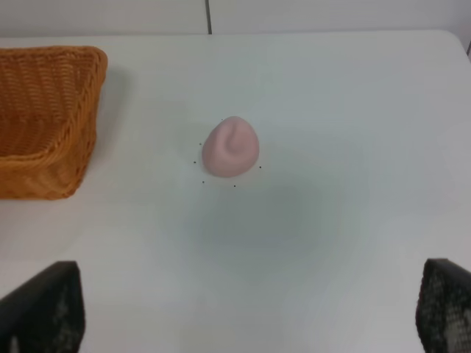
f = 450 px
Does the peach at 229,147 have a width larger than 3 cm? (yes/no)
Yes
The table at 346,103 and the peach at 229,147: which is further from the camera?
It's the table.
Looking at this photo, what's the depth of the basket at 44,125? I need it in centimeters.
About 56.3 cm.
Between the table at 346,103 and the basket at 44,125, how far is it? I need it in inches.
Approximately 15.0 in.
